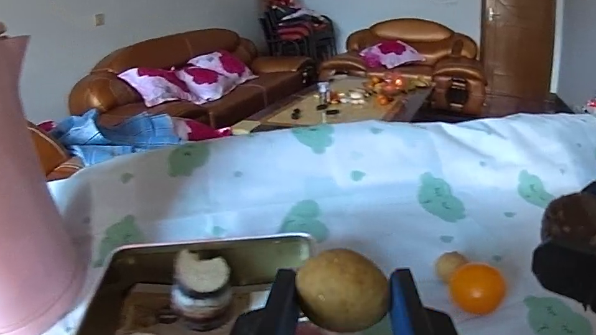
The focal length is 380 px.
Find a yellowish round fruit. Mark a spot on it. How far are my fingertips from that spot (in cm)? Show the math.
Where the fingertips would meet: at (342, 284), depth ~ 13.1 cm
Yellowish round fruit: at (344, 290), depth ~ 10.5 cm
Ahead = object depth - fingertip depth = 10.5 - 13.1 = -2.6 cm
Right of the fingertips ~ 0.0 cm
Down from the fingertips ~ -0.5 cm
Distance = sqrt(ahead**2 + right**2 + down**2) = sqrt((-2.6)**2 + 0.0**2 + (-0.5)**2) = 2.6 cm
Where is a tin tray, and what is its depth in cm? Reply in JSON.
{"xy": [214, 252], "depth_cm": 25.5}
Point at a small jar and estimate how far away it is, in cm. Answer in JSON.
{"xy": [202, 289], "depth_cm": 22.0}
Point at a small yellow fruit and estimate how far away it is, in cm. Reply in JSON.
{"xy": [451, 265], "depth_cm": 26.8}
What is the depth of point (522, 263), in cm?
29.1
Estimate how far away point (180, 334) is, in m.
0.226
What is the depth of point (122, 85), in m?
2.095
